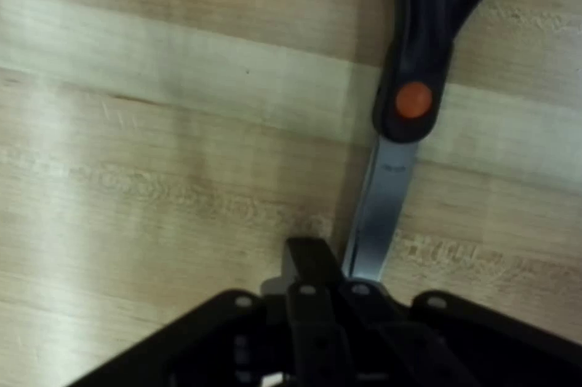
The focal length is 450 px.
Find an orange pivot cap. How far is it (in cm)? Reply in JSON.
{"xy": [414, 94], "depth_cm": 14.2}
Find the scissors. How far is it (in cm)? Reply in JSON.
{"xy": [430, 19], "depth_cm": 13.7}
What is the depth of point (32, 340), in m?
0.191
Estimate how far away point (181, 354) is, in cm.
9.8
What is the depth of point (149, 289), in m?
0.181
